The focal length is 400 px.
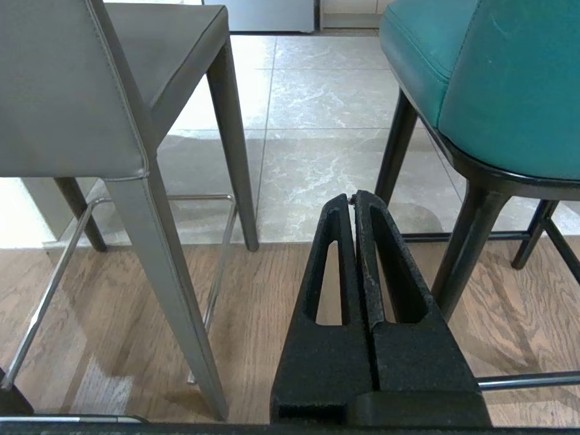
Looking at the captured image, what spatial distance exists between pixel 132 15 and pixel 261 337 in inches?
24.41

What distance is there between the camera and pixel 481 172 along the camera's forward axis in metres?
0.351

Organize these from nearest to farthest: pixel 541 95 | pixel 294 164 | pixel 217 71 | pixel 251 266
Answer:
pixel 541 95
pixel 217 71
pixel 251 266
pixel 294 164

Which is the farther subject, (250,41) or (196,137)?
(250,41)

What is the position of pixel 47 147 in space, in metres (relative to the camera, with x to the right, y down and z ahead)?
(-0.205, -0.059, 0.353)

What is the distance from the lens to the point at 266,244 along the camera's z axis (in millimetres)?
1032

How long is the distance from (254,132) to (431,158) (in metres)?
0.639

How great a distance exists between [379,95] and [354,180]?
634 millimetres

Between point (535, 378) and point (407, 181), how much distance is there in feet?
2.351

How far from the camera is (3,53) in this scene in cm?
29.8

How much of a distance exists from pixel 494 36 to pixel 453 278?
0.277 metres

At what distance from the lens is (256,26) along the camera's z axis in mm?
2275

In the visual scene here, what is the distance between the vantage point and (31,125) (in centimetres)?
33.8

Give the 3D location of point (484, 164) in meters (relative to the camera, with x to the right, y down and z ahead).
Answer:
(0.176, -0.048, 0.345)

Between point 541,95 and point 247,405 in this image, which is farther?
point 247,405

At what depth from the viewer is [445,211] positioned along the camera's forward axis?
3.609 ft

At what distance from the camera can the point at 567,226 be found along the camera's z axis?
103.1cm

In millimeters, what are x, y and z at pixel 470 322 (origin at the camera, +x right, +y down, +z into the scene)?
(396, 230, 833)

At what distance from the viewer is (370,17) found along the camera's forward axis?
90.25 inches

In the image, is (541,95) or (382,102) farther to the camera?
(382,102)

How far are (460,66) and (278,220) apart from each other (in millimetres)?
815

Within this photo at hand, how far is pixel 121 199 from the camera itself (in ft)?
1.293

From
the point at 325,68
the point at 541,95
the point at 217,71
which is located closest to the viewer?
the point at 541,95
